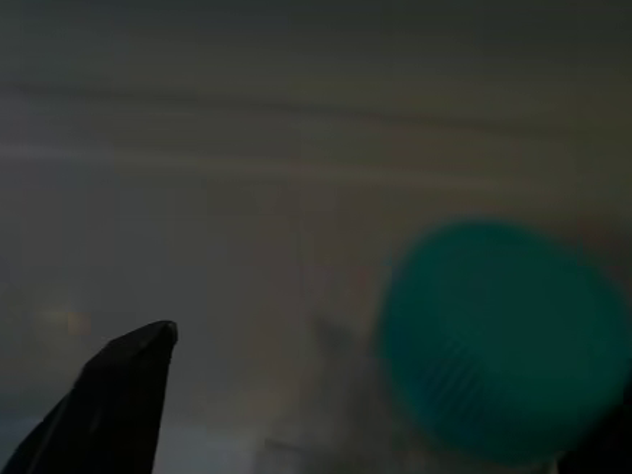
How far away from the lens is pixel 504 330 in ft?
0.23

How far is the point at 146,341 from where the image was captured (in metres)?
0.09

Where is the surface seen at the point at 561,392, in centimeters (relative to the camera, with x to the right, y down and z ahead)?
(3.0, 1.9, 7.1)

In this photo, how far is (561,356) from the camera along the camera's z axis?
71 millimetres

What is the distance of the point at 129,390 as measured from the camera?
8.3cm

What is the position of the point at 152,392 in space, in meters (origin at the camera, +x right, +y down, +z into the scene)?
(-0.026, 0.025, 0.094)

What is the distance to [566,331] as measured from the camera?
0.235 ft

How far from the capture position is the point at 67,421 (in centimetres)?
7.5

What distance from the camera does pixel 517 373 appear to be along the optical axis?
0.07m

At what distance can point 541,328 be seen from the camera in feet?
0.23

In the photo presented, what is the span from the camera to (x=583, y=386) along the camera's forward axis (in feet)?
0.23
